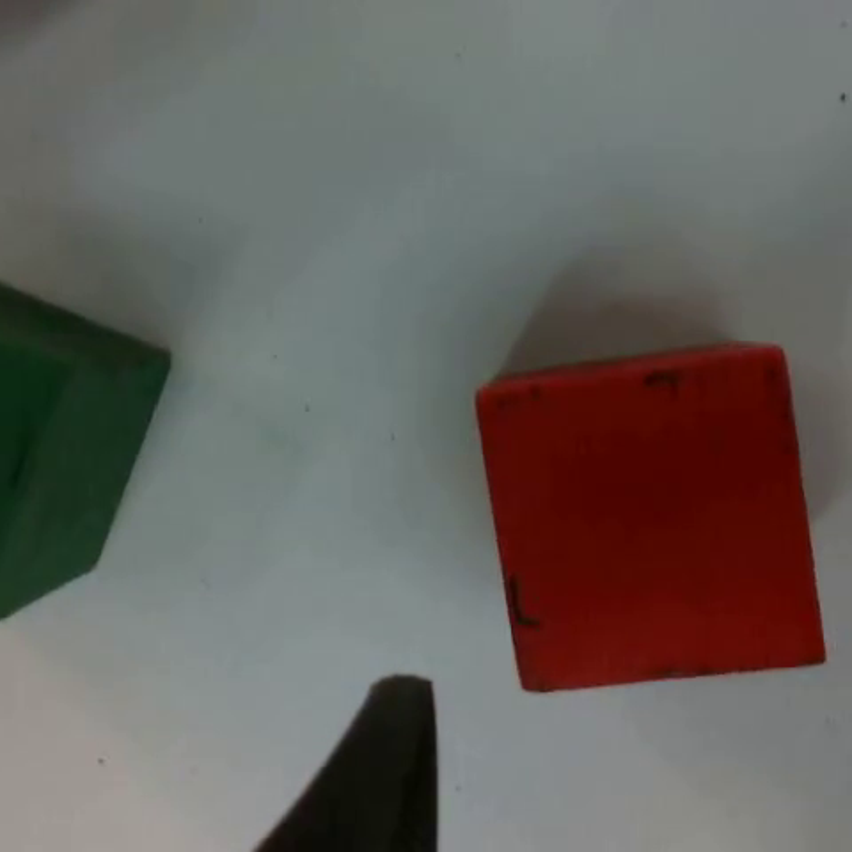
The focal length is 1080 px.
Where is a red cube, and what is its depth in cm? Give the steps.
Position in the image: (654, 515)
Endpoints: (498, 539), (804, 499)
Span in the image = sqrt((804 - 498)**2 + (539 - 499)**2) = 309 px
Real span ~ 4.8 cm
Depth = focal length * real span / span in the image = 1080 * 4.8 / 309 = 16.8 cm
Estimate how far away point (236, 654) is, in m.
0.23
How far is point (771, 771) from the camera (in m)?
0.22
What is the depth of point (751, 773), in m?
0.22
